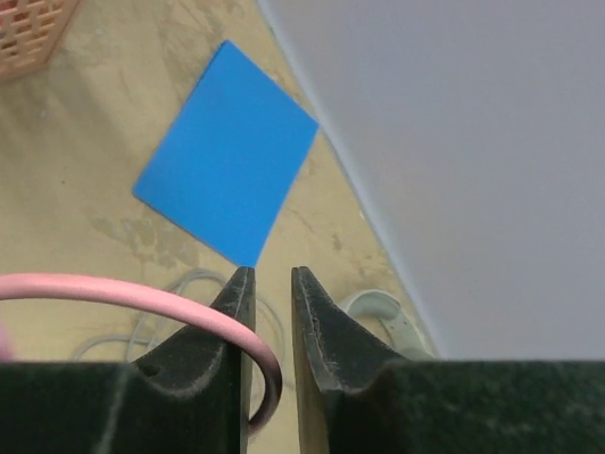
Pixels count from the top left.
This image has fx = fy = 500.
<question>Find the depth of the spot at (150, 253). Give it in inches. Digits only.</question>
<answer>18.9</answer>
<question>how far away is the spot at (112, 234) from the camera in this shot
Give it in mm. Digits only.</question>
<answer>458</answer>
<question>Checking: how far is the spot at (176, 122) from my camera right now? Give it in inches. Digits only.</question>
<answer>20.5</answer>
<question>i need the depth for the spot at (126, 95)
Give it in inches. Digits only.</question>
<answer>19.6</answer>
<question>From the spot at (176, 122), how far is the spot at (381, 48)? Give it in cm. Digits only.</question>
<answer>26.0</answer>
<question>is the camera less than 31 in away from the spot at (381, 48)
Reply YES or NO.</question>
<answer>YES.</answer>
